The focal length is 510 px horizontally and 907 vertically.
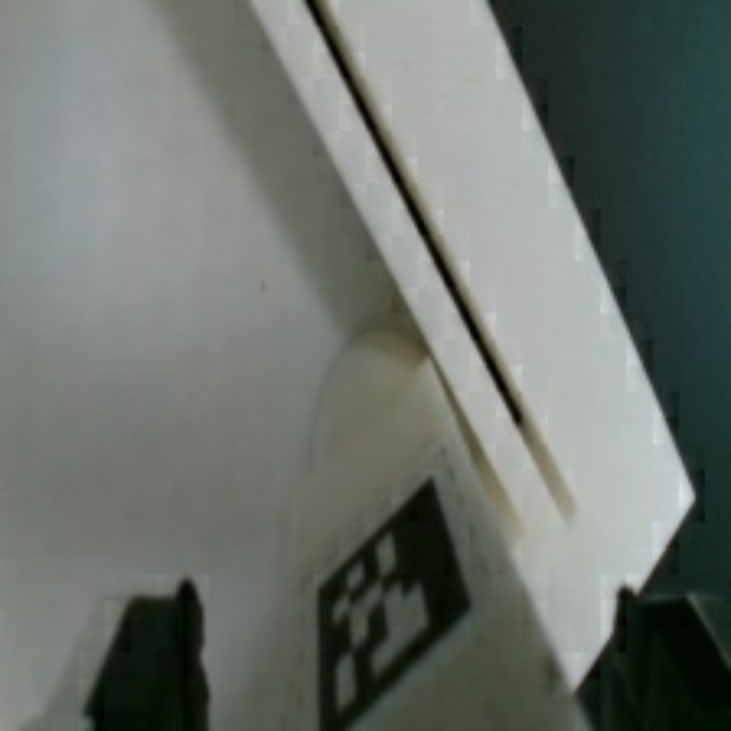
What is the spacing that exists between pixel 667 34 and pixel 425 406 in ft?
0.261

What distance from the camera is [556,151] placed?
0.125 meters

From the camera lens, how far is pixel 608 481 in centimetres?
11.0

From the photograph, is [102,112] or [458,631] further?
[102,112]

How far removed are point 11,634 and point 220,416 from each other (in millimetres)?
61

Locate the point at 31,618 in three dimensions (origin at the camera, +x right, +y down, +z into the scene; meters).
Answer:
(-0.084, 0.036, 0.128)

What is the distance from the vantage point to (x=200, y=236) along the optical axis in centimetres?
11.7

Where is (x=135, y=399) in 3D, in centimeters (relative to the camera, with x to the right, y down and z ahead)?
(-5.5, 0.5, 12.2)

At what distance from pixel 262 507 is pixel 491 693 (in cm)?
8.0

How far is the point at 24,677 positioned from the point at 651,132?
17.4 cm

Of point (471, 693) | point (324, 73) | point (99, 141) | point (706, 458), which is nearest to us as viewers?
point (471, 693)

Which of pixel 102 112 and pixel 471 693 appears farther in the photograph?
pixel 102 112

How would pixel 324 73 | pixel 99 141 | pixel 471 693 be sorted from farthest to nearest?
pixel 99 141
pixel 324 73
pixel 471 693

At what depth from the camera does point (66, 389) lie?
0.119 meters

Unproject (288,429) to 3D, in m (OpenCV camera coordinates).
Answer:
(-0.020, 0.010, 0.127)

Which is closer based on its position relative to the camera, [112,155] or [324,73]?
[324,73]

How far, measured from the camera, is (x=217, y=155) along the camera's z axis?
0.114 m

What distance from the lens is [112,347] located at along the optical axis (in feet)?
0.390

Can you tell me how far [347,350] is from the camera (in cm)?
12.5

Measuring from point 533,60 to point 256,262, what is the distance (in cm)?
7.0

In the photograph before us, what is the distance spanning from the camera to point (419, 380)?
0.368 ft

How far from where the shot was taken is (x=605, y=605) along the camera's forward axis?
114 millimetres

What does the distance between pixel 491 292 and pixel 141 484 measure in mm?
86
